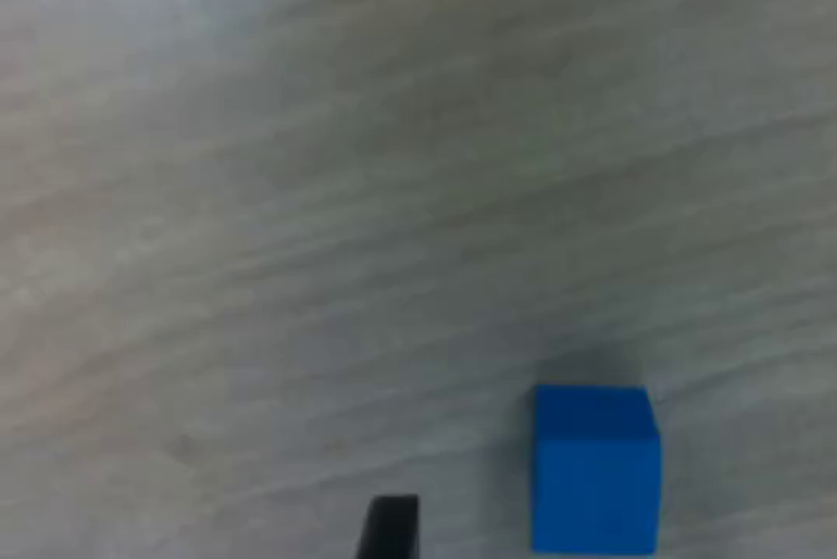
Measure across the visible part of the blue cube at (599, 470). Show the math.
True size: about 2.5 cm
Endpoints: (534, 468), (662, 472)
Apparent size = sqrt((662 - 534)^2 + (472 - 468)^2) = 128 px
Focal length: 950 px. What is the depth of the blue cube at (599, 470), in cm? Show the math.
Depth = focal length * true size / apparent size = 950 * 2.5 / 128 = 18.6 cm
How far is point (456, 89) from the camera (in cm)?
20.2
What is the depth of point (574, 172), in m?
0.205
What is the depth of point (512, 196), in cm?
20.6
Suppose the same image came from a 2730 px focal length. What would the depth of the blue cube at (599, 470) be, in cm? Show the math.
Depth = focal length * true size / apparent size = 2730 * 2.5 / 128 = 53.3 cm
